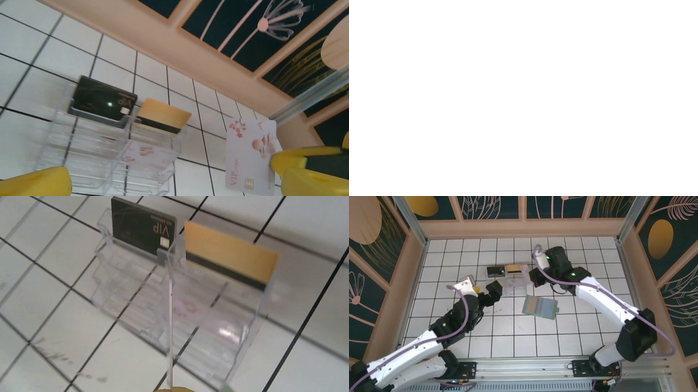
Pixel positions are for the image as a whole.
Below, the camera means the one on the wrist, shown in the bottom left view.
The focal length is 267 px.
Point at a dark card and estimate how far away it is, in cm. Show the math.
Pixel: (141, 230)
Edges: (133, 246), (147, 207)
Apparent size = √((147 − 133)² + (246 − 207)²) = 41 px
Physical size ≈ 4.5 cm
Distance from the camera = focal length × physical size ÷ apparent size = 267 × 4.5 ÷ 41 = 29.3 cm
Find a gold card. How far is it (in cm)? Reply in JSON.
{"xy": [231, 262], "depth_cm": 23.8}
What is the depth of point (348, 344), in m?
0.271
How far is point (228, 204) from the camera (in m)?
0.376
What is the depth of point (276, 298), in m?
0.310
